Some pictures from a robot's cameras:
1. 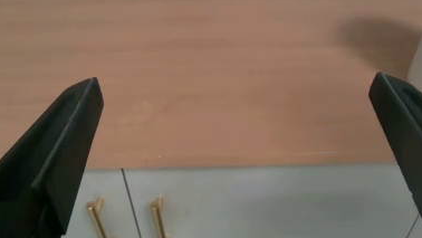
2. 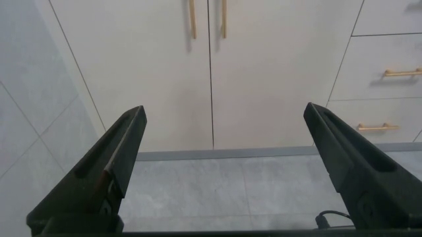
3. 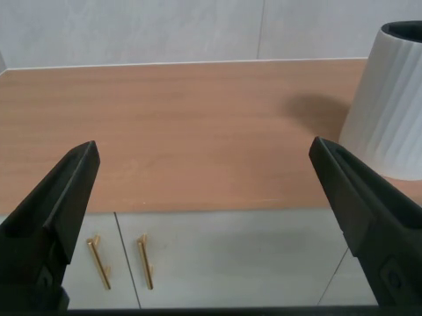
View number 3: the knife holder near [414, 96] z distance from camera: 0.386 m
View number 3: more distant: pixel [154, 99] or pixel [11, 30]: pixel [11, 30]
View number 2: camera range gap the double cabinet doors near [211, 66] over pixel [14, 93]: 0.176 m
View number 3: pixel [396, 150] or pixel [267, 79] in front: pixel [396, 150]
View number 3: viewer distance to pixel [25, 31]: 0.787 m
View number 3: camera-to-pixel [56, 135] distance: 0.546 m
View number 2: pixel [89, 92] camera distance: 0.719 m
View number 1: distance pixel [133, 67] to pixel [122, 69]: 0.017 m
